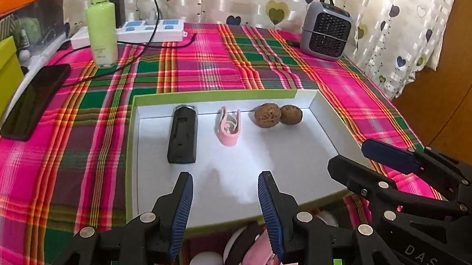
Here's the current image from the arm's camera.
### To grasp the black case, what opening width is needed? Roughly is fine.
27 millimeters

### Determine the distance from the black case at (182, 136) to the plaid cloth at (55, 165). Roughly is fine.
151 millimeters

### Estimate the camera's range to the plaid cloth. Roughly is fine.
169 millimeters

